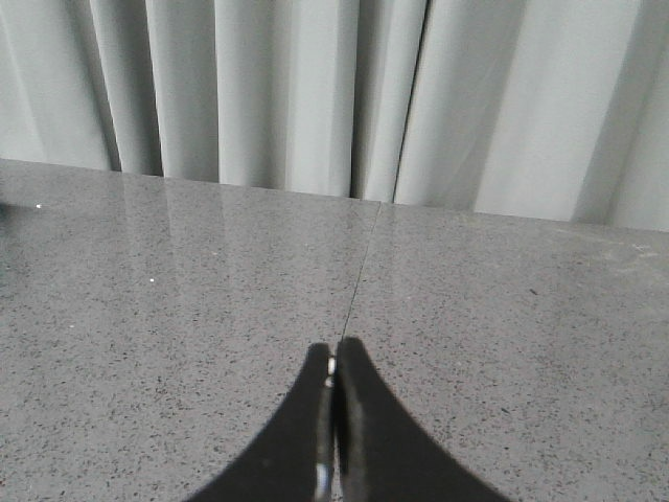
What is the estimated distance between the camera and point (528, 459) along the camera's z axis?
32.3cm

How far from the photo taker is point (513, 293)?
1.635ft

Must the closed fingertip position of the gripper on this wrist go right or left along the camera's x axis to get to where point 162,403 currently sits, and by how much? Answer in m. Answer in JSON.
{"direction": "left", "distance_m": 0.117}

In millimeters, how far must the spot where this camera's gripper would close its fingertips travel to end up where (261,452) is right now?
46

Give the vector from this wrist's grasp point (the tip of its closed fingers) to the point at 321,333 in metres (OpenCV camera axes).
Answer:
(-0.011, 0.046, 0.312)

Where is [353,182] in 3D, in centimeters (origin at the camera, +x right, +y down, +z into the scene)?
(3.1, -7.8, 71.0)

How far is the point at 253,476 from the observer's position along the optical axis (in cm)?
6.6

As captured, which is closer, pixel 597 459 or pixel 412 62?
pixel 597 459

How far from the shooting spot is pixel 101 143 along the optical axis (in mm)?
746

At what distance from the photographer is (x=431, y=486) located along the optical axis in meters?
0.062

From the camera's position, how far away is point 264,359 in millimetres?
396

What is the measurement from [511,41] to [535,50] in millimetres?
30

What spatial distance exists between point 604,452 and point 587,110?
1.367 ft

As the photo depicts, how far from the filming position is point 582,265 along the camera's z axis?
0.557 meters

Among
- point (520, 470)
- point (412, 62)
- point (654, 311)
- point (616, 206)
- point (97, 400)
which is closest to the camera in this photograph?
point (520, 470)

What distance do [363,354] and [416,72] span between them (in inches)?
22.60

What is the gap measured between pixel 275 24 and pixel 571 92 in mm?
366

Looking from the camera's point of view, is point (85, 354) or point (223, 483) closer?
point (223, 483)

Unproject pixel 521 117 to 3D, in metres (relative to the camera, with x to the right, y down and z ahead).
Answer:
(0.238, -0.152, 0.649)

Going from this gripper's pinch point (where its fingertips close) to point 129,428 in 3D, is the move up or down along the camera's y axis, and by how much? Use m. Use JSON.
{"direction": "down", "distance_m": 0.089}

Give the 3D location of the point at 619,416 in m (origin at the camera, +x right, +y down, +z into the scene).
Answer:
(0.199, 0.123, 0.359)

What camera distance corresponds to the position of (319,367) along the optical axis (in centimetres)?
9.8

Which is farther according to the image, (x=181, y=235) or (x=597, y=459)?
(x=181, y=235)

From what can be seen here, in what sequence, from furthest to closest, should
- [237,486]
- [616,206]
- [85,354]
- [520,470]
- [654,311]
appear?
[616,206]
[654,311]
[85,354]
[520,470]
[237,486]

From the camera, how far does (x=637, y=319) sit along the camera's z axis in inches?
18.45

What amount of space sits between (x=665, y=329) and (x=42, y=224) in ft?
2.098

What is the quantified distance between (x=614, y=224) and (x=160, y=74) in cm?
63.7
